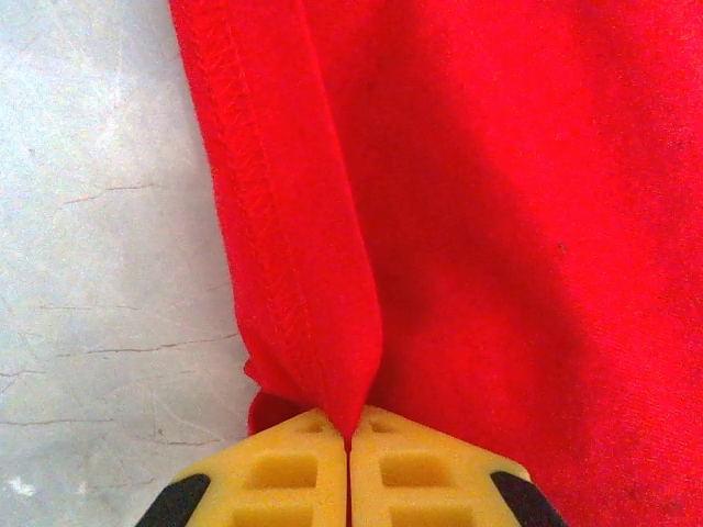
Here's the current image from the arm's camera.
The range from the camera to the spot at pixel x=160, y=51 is 3.5 inches.
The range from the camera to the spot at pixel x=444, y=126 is 3.9 inches.
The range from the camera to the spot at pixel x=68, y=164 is 3.3 inches.
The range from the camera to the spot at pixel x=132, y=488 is 3.7 inches.
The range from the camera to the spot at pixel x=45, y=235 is 3.3 inches.
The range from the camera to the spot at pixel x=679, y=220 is 4.5 inches.
